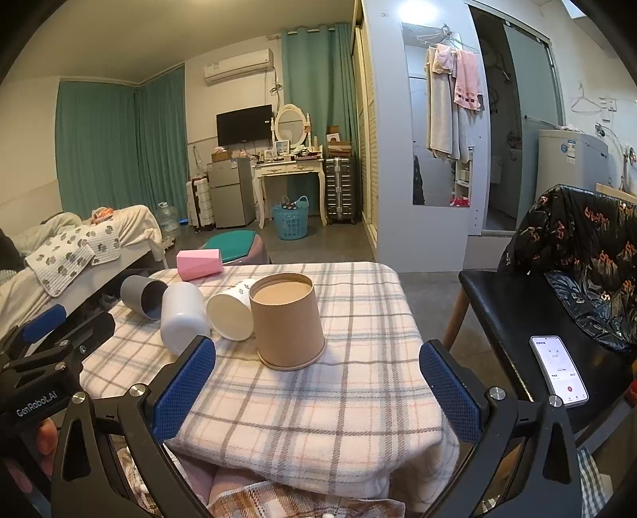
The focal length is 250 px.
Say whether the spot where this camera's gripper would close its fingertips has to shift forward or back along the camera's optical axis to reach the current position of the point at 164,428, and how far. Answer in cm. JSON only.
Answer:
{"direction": "back", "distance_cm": 7.3}

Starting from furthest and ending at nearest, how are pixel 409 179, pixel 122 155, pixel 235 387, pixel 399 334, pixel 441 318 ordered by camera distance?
pixel 122 155 → pixel 409 179 → pixel 441 318 → pixel 399 334 → pixel 235 387

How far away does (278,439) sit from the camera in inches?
7.27

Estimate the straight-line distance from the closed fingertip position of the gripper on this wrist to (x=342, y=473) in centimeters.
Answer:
14.1

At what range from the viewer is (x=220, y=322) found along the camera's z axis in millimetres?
312

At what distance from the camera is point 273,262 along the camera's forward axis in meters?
1.827

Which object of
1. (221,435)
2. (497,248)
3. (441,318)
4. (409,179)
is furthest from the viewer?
(497,248)

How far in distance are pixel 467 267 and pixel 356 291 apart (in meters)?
1.473

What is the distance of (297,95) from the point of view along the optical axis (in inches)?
92.80

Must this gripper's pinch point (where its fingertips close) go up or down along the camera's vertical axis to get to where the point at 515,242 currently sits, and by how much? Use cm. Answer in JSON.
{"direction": "up", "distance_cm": 11.7}

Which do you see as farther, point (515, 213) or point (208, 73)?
point (208, 73)

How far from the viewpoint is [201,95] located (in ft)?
7.831

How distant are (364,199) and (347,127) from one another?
949 mm

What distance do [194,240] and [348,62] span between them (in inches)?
108.04

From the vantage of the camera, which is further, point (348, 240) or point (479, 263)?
point (348, 240)

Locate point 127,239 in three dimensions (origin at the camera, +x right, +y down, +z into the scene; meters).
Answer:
(-1.298, -0.194, 1.295)

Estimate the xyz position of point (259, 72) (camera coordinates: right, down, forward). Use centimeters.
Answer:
(-72.3, -239.4, 225.1)

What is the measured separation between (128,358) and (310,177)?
8.574ft

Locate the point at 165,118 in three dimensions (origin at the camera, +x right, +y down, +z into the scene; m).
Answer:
(-2.224, -2.164, 2.570)

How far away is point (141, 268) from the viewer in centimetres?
170.8

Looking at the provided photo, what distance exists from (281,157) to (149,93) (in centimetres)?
262.1

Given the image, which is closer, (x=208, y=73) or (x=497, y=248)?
(x=497, y=248)

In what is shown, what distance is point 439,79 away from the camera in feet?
3.079

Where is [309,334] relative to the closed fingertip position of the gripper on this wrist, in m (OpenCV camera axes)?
(-0.011, 0.038, 0.137)

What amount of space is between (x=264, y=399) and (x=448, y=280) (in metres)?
1.485

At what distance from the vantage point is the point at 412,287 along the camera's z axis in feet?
4.525

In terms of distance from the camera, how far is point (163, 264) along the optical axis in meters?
1.715
